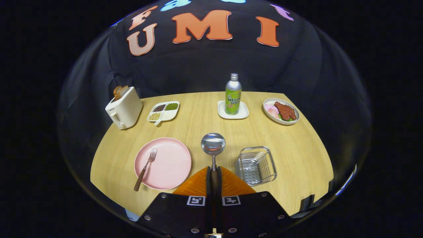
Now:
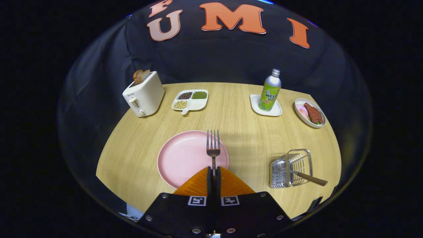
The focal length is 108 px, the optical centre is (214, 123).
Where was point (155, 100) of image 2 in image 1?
[133, 113]
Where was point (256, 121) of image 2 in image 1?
[222, 125]
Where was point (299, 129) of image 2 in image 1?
[268, 128]
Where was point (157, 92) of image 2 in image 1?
[135, 106]
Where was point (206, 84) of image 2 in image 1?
[178, 95]
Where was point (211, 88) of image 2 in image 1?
[183, 99]
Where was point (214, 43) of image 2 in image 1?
[184, 56]
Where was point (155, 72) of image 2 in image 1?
[132, 88]
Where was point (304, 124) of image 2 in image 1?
[274, 122]
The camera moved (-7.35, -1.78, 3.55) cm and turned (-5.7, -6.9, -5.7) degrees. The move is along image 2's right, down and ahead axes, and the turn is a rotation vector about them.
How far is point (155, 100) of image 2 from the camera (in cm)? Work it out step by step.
Same point in image 1: (133, 113)
Lens distortion: too large to triangulate
Depth ≈ 41.7 cm
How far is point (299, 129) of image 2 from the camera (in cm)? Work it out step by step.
Same point in image 1: (268, 128)
Lens distortion: too large to triangulate
Depth ≈ 32.5 cm
